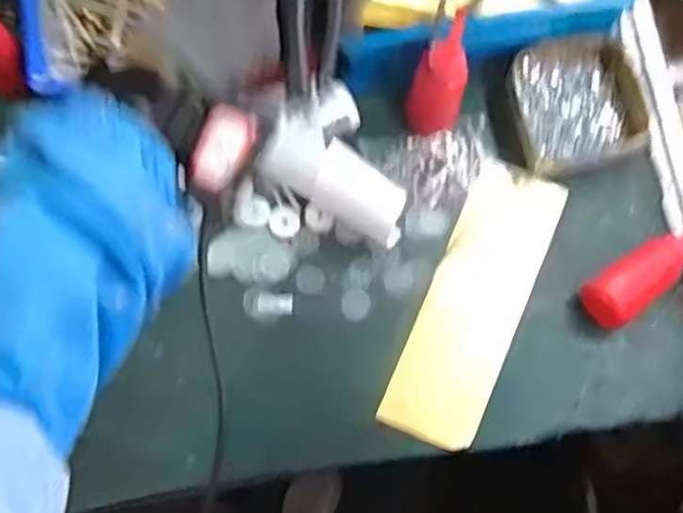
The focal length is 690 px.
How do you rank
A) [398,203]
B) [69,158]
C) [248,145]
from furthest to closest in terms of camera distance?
[398,203] > [248,145] > [69,158]

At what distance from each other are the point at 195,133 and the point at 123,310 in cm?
10.8

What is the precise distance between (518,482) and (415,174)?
3.269 ft

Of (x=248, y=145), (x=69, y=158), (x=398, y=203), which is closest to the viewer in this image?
(x=69, y=158)

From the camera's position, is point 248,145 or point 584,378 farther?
point 584,378

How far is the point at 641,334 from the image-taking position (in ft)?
1.99

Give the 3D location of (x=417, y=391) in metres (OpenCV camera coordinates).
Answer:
(0.067, 0.118, 0.597)

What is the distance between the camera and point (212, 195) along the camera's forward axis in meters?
0.40

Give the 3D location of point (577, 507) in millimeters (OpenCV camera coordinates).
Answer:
(476, 508, 1340)

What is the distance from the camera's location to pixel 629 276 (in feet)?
1.93

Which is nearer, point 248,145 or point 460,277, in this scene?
point 248,145

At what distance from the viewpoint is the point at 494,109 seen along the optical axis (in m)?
0.66

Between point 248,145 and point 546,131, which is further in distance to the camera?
point 546,131

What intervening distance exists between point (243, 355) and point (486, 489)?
99.9cm

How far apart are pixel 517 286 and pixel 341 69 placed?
25.4cm

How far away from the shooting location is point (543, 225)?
63.5cm

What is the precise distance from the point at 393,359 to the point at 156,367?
0.21 m

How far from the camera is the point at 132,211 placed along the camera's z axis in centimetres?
35.5

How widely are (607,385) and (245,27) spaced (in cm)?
42.5

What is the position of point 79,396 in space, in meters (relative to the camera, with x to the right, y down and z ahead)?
(-0.127, 0.068, 0.344)

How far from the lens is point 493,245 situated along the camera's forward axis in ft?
2.08

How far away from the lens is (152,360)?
24.09 inches

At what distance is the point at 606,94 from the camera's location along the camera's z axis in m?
0.65
